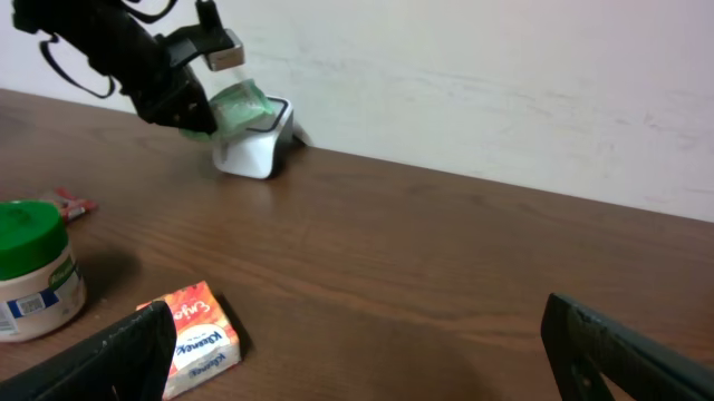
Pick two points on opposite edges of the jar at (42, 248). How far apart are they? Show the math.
Actual span ≈ 9.5 cm
Opposite edges: (42, 202), (42, 333)
Span in the image = 333 - 202 = 131 px
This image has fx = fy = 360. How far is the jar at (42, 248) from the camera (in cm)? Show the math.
Depth = focal length * actual span / span in the image = 360 * 9.5 / 131 = 26.1 cm
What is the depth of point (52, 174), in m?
0.46
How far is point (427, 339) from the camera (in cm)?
30.1
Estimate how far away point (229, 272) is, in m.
0.34
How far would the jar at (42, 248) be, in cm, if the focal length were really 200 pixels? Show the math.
Depth = focal length * actual span / span in the image = 200 * 9.5 / 131 = 14.5 cm
